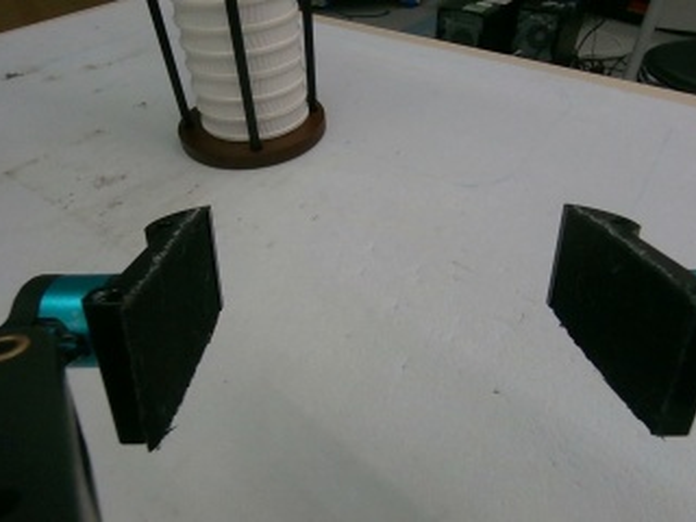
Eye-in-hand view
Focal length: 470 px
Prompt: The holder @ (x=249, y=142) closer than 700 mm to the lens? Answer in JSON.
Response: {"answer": true}

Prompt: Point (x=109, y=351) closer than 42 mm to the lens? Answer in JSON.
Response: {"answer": false}

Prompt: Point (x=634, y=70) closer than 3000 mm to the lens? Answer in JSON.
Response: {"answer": true}

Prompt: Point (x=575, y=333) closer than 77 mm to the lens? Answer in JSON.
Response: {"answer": false}

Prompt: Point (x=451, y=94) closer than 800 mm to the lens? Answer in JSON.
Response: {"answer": true}

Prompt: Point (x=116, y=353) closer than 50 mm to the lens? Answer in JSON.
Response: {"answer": false}

